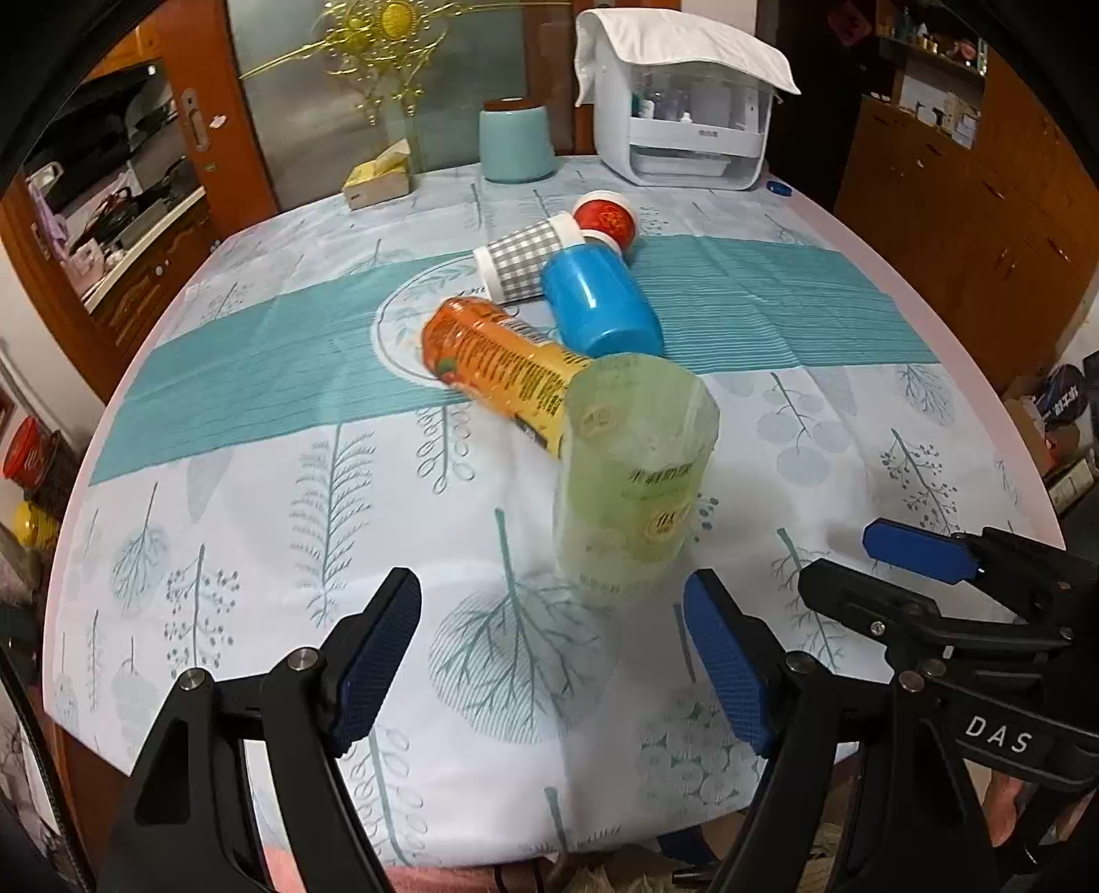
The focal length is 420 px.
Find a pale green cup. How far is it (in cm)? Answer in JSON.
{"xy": [601, 513], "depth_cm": 15.2}
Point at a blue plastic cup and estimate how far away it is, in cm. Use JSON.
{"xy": [601, 308], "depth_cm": 25.9}
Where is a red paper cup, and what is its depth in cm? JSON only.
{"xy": [604, 212], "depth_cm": 33.4}
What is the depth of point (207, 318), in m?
0.396
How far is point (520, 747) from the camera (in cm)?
17.0
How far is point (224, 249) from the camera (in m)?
0.536
